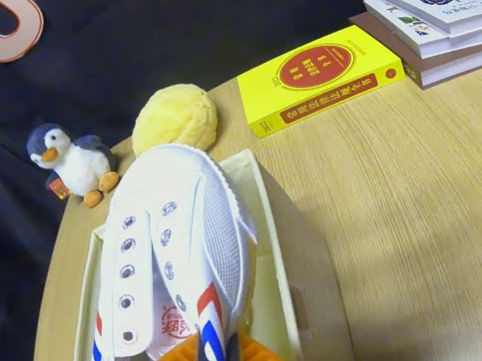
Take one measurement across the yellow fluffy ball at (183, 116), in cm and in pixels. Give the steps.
Actual size ≈ 14.3 cm
Edge pixels: (136, 121), (217, 114)
Size in the image = sqrt((217 - 136)^2 + (121 - 114)^2) = 81 px
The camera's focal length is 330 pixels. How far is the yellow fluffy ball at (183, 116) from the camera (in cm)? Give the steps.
Distance from the camera = focal length * actual size / size in the image = 330 * 14.3 / 81 = 58.3 cm
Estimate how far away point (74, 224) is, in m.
0.728
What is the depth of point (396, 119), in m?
0.396
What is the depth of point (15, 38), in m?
0.665
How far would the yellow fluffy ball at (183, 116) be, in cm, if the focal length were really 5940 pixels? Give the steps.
Distance from the camera = focal length * actual size / size in the image = 5940 * 14.3 / 81 = 1048.7 cm
